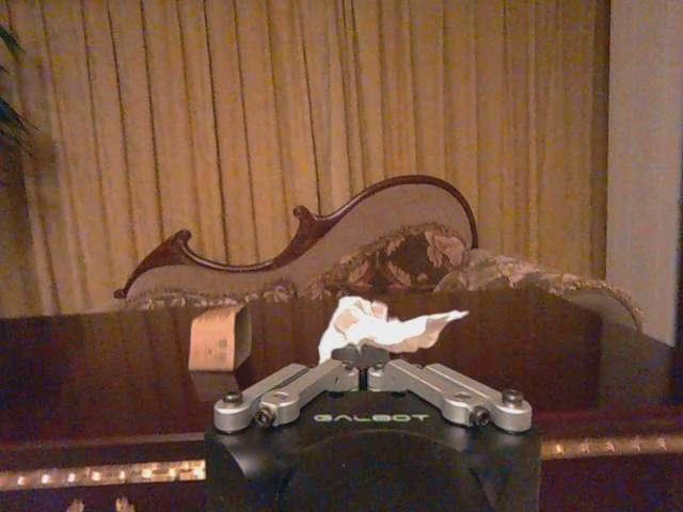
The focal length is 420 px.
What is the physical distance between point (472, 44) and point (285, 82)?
3.513 ft

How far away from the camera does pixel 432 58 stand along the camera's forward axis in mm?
2340

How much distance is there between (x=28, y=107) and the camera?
7.589 ft

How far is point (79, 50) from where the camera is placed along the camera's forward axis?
7.484 ft

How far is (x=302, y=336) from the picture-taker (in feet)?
1.840

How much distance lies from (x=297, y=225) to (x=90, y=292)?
130.3 cm

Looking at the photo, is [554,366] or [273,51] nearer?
[554,366]

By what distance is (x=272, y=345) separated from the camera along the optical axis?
0.540m

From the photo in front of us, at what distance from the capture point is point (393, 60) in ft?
7.655

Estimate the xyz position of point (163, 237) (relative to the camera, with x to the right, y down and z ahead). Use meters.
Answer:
(-1.020, -0.127, 2.443)

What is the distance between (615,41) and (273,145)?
1760 millimetres

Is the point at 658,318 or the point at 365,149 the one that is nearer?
the point at 658,318

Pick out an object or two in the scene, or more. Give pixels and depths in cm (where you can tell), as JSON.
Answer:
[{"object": "wrapper", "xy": [379, 325]}, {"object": "box", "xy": [219, 337], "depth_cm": 47.8}]

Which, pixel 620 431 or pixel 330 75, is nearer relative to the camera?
pixel 620 431

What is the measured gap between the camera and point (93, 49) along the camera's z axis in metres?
2.281

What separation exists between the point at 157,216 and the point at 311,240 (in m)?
1.056

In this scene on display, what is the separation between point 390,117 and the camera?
2.368 metres

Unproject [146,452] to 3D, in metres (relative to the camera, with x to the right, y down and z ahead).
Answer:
(-0.159, 0.162, 0.345)
